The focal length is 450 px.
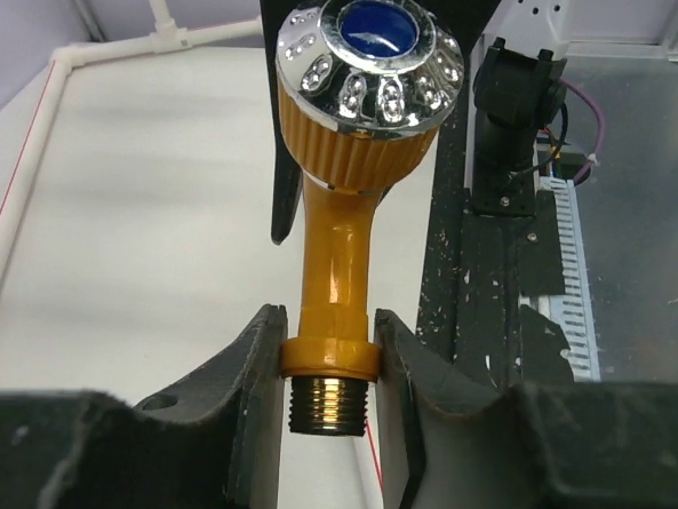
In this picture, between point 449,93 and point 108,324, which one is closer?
point 449,93

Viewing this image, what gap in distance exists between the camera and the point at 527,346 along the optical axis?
0.411 m

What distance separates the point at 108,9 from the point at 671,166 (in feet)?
3.124

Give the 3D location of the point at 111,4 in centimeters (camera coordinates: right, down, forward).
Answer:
(-41.8, -46.0, 82.4)

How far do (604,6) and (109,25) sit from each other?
86.2cm

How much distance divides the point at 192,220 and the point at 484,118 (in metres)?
0.366

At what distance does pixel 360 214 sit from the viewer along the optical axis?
13.0cm

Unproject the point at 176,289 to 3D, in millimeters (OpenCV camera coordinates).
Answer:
(-174, 38, 478)

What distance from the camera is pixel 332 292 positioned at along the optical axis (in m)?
0.126

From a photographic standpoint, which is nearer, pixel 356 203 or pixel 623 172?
pixel 356 203

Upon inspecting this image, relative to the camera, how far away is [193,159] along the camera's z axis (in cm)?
60.9

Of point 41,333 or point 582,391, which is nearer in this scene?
point 582,391

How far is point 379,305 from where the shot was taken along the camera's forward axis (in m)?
0.453

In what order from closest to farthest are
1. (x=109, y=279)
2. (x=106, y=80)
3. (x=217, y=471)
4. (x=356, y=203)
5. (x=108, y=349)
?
(x=217, y=471) → (x=356, y=203) → (x=108, y=349) → (x=109, y=279) → (x=106, y=80)

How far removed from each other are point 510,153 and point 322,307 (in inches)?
18.39

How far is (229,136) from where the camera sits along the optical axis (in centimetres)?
63.4

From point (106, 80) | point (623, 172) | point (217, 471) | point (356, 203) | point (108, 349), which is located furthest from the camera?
point (106, 80)

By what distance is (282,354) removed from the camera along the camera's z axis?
9.9 cm

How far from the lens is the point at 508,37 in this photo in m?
0.438

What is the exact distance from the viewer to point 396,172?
0.353 ft

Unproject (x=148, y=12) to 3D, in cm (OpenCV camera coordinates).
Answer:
(-35.0, -44.4, 82.1)

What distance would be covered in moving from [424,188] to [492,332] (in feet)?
0.666

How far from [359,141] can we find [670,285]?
18.79 inches
